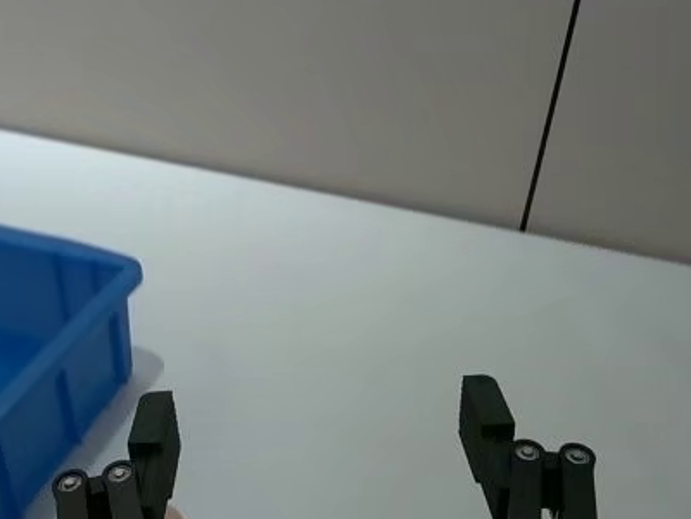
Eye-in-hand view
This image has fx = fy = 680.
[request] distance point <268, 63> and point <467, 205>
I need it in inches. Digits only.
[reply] 8.1
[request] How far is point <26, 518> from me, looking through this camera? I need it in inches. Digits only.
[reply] 12.0
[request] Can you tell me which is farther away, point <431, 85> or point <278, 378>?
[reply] point <431, 85>
